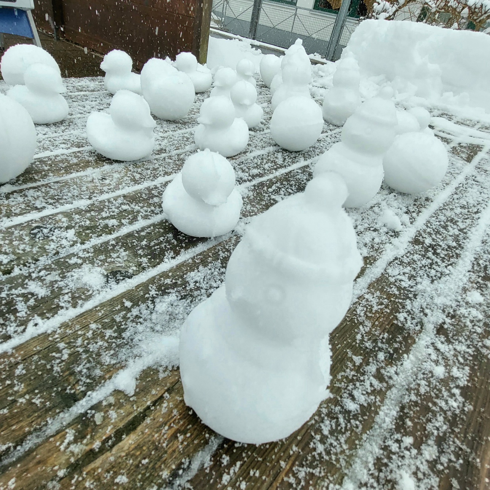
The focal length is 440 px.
In this picture, how far from the camera is the spot at pixel (33, 87)? Answer: About 41.8cm.
camera distance: the spot at pixel (306, 252) less than the large snow ball located at (415, 163)? Answer: Yes.
Depth check: is the spot at pixel (291, 241) in front of the spot at pixel (350, 406) from the camera's point of view? Answer: Yes.
Report the point-to-point distance between the spot at pixel (306, 252) and the spot at pixel (291, 241). Answer: About 0.7cm.
So how far away from us is the snow sculpture with pointed hat located at (273, 318) in this picture? Answer: About 16.3cm.
what's the real distance the snow sculpture with pointed hat located at (273, 318) to the large snow ball located at (415, 163) Answer: About 29.3cm.
